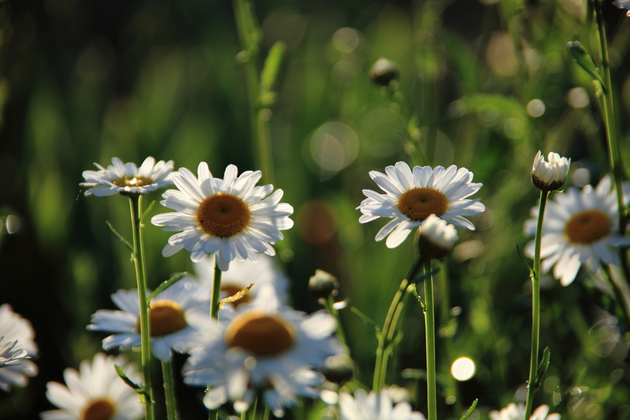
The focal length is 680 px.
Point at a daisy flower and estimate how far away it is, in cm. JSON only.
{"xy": [262, 356], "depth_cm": 18.1}
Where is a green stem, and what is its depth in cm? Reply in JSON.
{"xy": [390, 326], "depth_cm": 24.0}
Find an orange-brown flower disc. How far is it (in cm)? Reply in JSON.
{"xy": [259, 334], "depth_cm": 18.2}
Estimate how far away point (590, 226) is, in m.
0.278
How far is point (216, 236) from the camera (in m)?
0.224
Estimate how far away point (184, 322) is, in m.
0.249
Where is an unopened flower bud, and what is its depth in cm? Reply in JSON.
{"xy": [436, 238], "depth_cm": 21.0}
